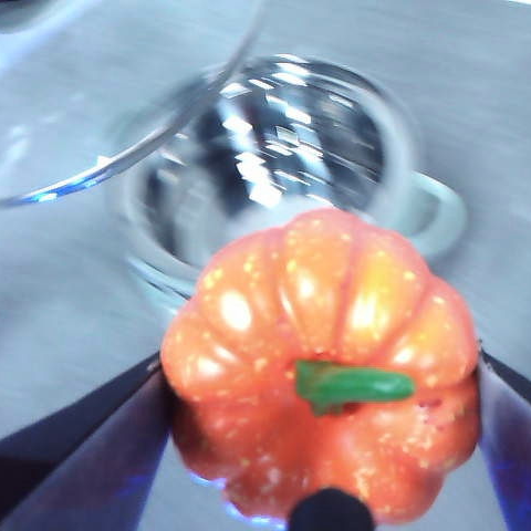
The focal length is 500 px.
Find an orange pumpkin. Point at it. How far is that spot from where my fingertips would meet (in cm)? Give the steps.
Where the fingertips would meet: at (322, 360), depth ≈ 13.4 cm
Orange pumpkin: at (321, 376), depth ≈ 10.9 cm
Ahead = object depth − fingertip depth = 10.9 − 13.4 = -2.5 cm
Right of the fingertips ≈ 0.0 cm
Down from the fingertips ≈ -0.1 cm
Total distance = √(ahead² + right² + down²) = √((-2.5)² + 0.0² + (-0.1)²) = 2.5 cm
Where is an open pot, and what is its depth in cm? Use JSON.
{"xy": [280, 143], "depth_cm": 48.6}
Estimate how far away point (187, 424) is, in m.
0.121
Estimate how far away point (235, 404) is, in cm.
11.7
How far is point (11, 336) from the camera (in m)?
0.485
